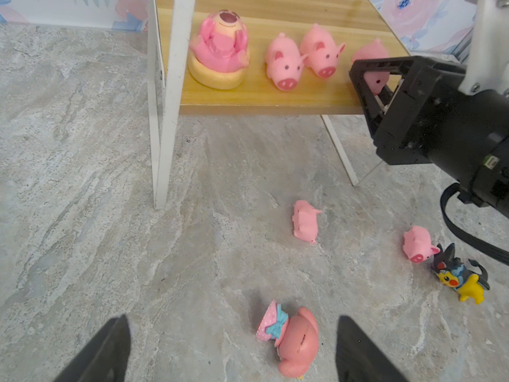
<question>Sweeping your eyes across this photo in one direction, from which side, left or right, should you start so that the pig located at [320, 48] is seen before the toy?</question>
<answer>Right.</answer>
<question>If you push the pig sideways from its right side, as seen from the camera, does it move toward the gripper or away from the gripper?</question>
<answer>Toward the gripper.</answer>
